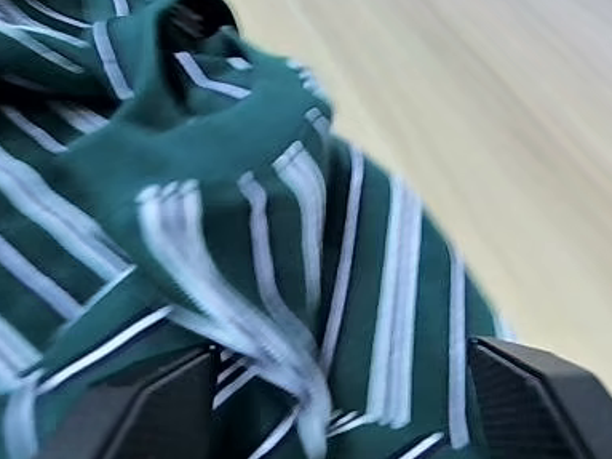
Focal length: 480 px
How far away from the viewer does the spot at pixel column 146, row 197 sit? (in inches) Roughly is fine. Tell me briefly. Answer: The camera is separated from the spot at pixel column 146, row 197 by 4 in.
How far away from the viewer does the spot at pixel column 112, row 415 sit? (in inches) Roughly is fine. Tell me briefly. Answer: The camera is separated from the spot at pixel column 112, row 415 by 3 in.
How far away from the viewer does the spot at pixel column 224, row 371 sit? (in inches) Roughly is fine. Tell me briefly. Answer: The camera is separated from the spot at pixel column 224, row 371 by 4 in.
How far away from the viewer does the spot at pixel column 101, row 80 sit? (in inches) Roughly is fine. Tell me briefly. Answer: The camera is separated from the spot at pixel column 101, row 80 by 7 in.
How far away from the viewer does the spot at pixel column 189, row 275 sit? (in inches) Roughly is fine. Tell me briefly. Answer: The camera is separated from the spot at pixel column 189, row 275 by 4 in.
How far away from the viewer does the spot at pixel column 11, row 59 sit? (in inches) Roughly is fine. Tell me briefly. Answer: The camera is separated from the spot at pixel column 11, row 59 by 7 in.
